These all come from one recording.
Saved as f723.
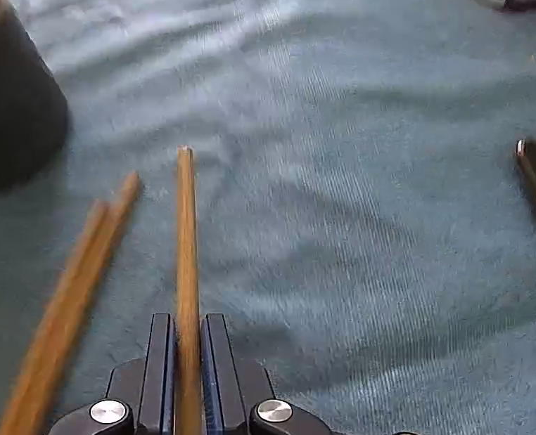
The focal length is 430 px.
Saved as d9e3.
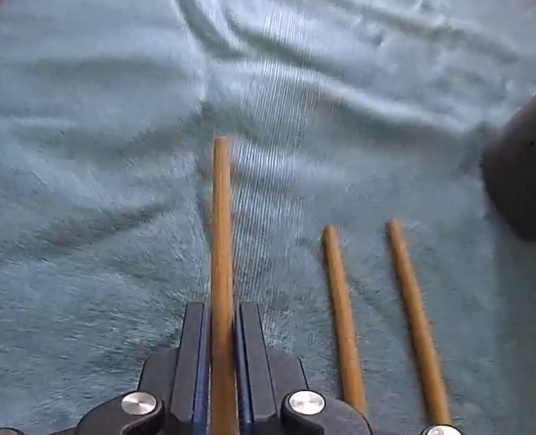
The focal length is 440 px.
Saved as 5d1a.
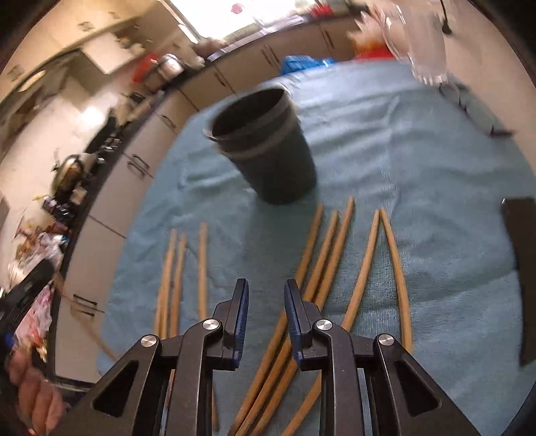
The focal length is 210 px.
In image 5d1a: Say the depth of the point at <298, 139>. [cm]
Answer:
16.6 cm
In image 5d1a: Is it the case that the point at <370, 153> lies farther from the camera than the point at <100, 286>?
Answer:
no
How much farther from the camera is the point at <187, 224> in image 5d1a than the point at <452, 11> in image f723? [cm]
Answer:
5.4 cm
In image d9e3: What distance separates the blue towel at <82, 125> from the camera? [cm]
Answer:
18.1 cm
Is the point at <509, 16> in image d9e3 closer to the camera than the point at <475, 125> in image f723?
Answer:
no
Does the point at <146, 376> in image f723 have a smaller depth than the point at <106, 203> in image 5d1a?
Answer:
yes
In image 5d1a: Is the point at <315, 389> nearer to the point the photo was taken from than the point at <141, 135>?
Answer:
yes
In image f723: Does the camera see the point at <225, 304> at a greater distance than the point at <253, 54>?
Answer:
no
